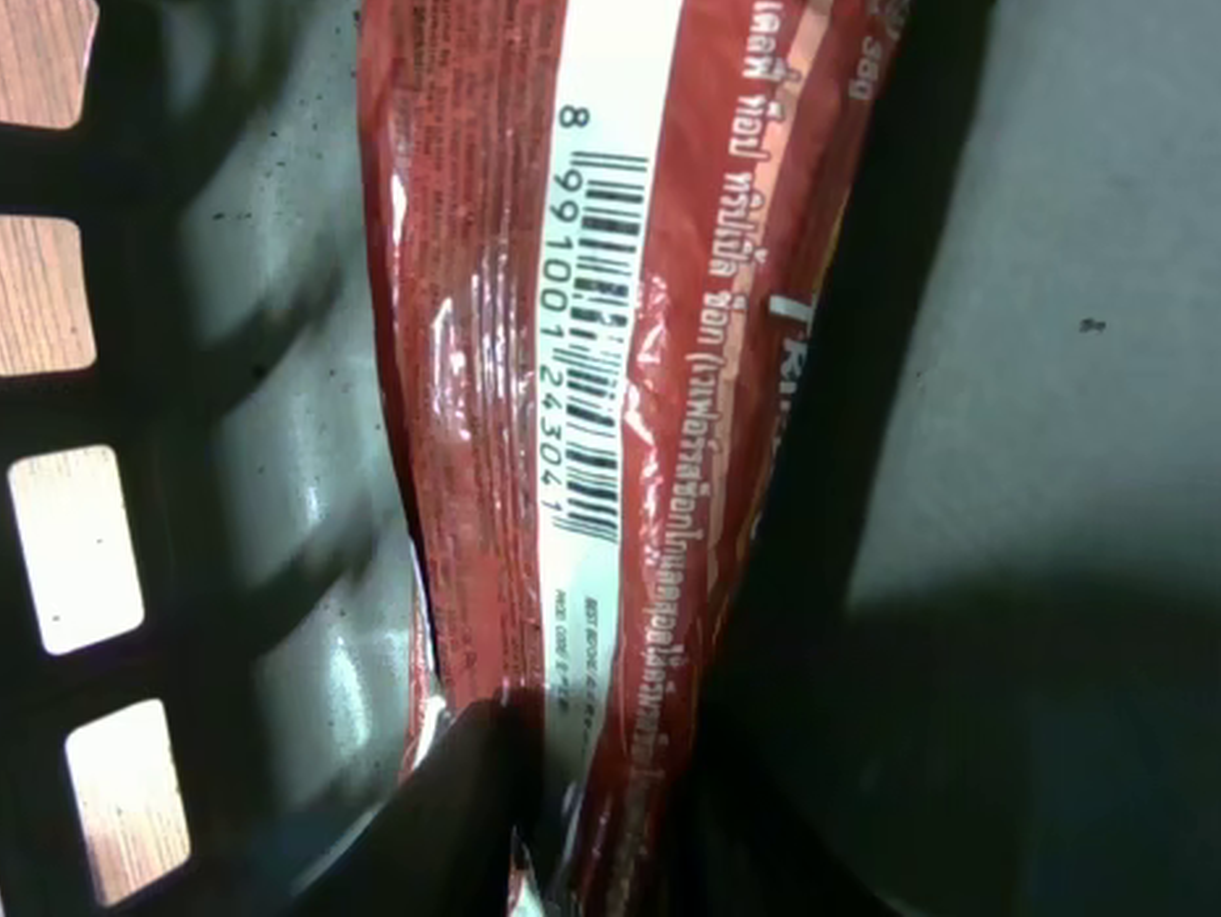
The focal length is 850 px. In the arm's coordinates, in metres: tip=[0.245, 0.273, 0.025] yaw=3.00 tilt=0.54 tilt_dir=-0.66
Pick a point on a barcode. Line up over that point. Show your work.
Barcode: at (590, 355)
Spot straight below the gripper: (579, 748)
Offset right in the image ~ 0.010 m
Offset up in the image ~ 0.046 m
Image right, in the arm's axes = (cos(yaw), sin(yaw)) = (cos(3.00), sin(3.00)) = (-0.990, 0.141)
Image up, in the arm's axes = (-sin(yaw), cos(yaw)) = (-0.141, -0.990)
Move = offset right * image right + offset up * image up = 0.010 * (-0.990, 0.141) + 0.046 * (-0.141, -0.990) = (-0.016, -0.044) m
Target = tip + move = (0.245, 0.273) + (-0.016, -0.044) = (0.229, 0.229) m
Distance to move = sqrt((-0.016)**2 + (-0.044)**2) = 0.047 m
Already lined up (within 0.02 m)? 0.047 >= 0.02, so no
